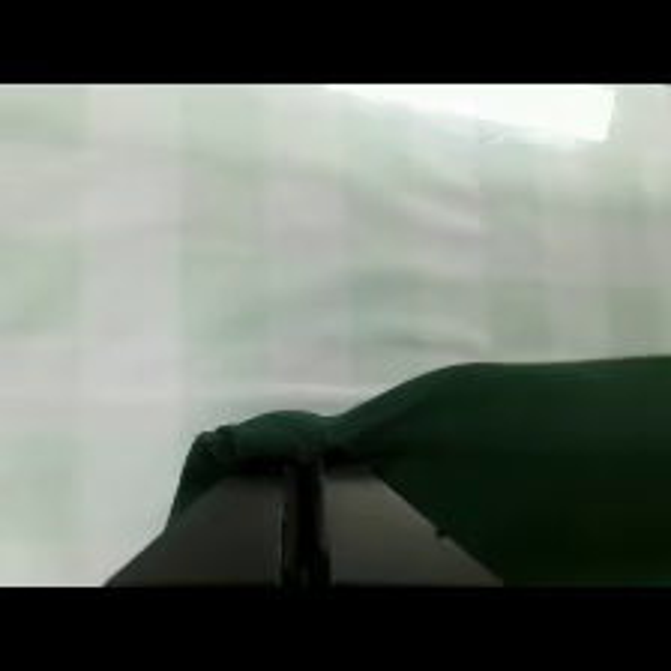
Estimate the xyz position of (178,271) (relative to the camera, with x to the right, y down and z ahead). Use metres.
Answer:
(-0.056, -0.032, 0.302)

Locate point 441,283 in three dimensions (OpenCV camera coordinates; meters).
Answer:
(0.063, -0.031, 0.351)

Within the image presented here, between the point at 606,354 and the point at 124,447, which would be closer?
the point at 124,447

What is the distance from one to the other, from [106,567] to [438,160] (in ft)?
0.809

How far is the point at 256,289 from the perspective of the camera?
0.314m

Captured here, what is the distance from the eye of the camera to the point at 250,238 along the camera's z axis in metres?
0.317

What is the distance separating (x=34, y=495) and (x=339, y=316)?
0.147 m

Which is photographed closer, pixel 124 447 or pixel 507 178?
pixel 124 447

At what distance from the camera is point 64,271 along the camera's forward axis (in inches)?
11.20

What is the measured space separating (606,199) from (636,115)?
0.065m

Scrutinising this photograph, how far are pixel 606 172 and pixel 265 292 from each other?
0.223 m

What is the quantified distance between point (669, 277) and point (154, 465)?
12.10 inches

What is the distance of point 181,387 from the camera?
292 mm

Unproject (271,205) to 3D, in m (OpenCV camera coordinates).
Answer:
(-0.019, -0.064, 0.325)

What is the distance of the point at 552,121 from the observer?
1.314ft

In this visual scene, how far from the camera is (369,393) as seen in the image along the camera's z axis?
1.064ft

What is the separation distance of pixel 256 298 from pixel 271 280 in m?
0.011

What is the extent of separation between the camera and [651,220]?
0.414m

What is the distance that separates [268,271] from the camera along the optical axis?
31.7 cm

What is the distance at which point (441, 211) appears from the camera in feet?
1.180
